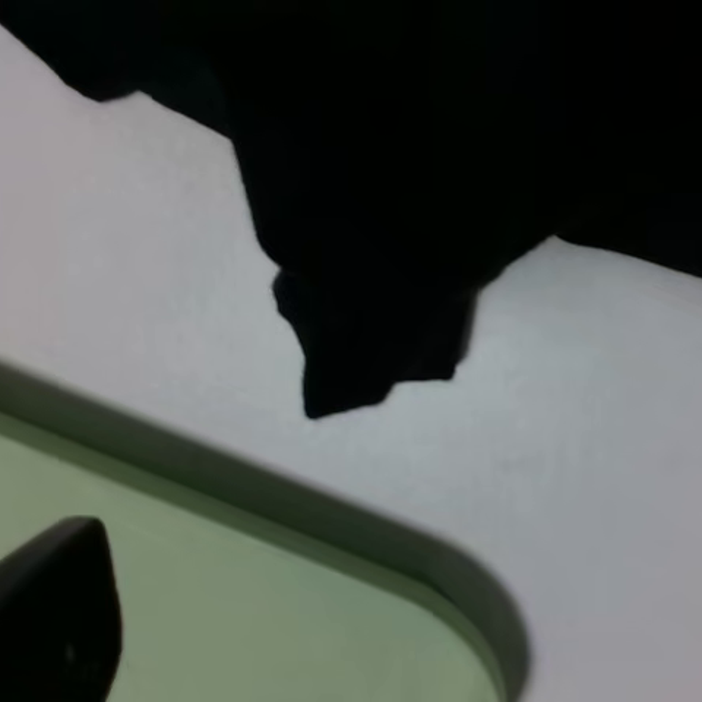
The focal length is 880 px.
how much do we shift the wrist sideways to center the fingers on the black cloth at pixel (419, 139) -> left: 0.7 centimetres
Robot, how far forward along the gripper's axis is the black cloth at pixel (419, 139) from your fingertips? -> 6.7 centimetres
